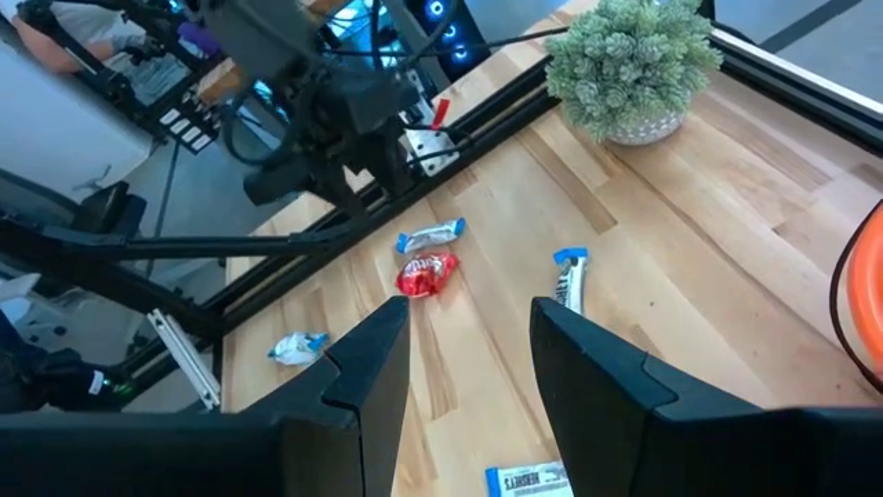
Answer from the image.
The bushy green potted plant is the destination. Which way should the reddish sweet be pushed: left or right?
a) left
b) right

b

In the photo, compared with the reddish sweet, is the bushy green potted plant down or up?
a) up
b) down

a

Picture the gripper moving 10 inches forward the way it points: would its fingertips end up past the bushy green potted plant?
a) No
b) Yes

a

